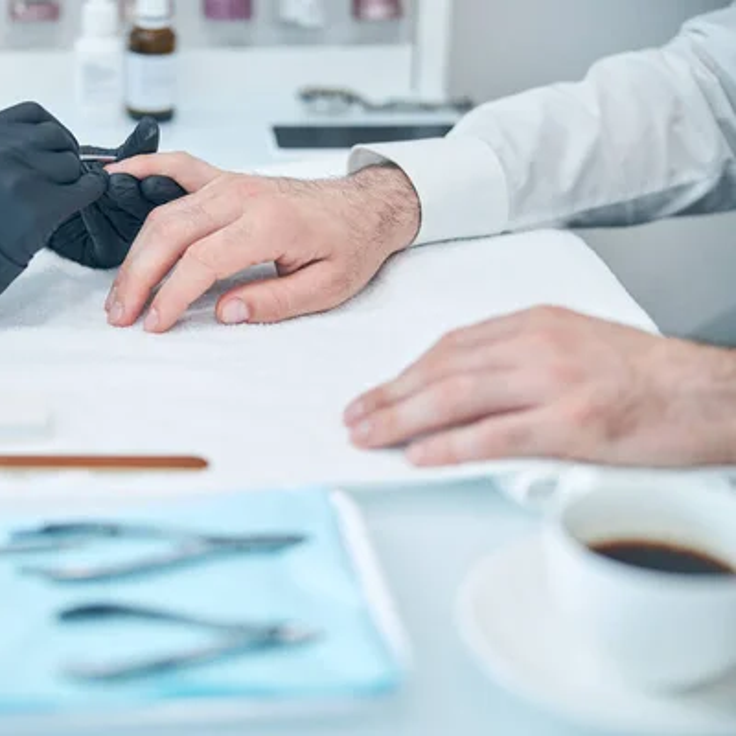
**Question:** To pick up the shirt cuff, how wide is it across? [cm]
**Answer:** Around 6.8 cm.

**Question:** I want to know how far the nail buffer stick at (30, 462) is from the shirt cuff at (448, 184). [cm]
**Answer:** Around 36.2 cm.

